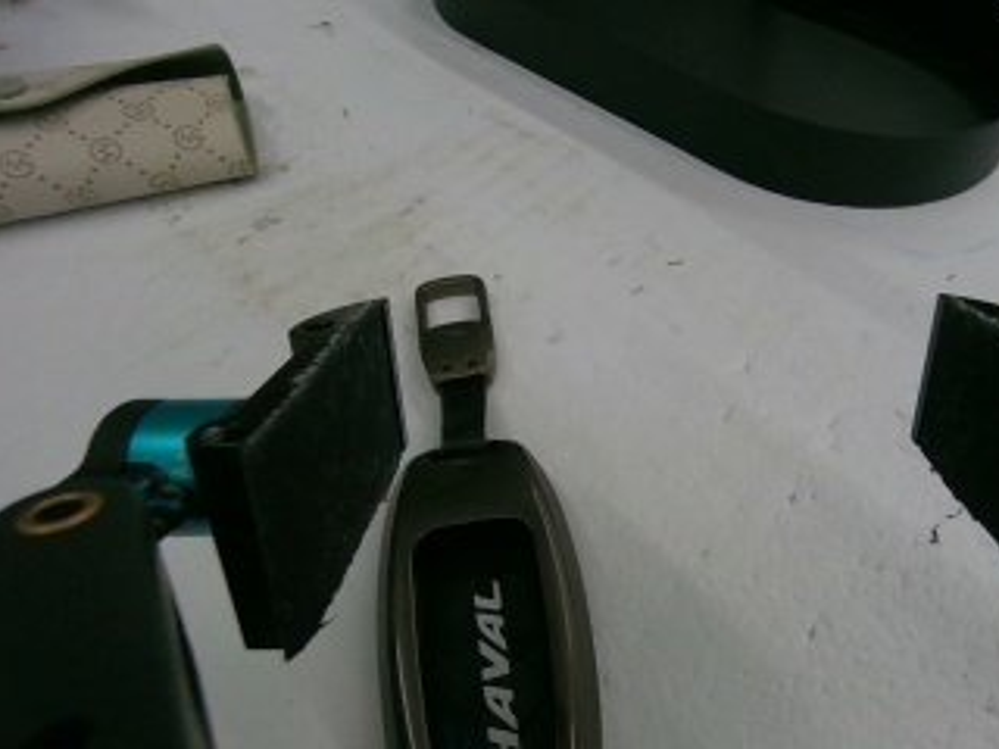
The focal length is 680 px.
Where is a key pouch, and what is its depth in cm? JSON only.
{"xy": [82, 135], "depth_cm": 21.4}
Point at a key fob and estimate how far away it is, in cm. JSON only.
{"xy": [488, 656], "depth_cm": 12.8}
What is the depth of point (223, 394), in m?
0.182
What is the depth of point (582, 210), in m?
0.236
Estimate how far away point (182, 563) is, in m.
0.152
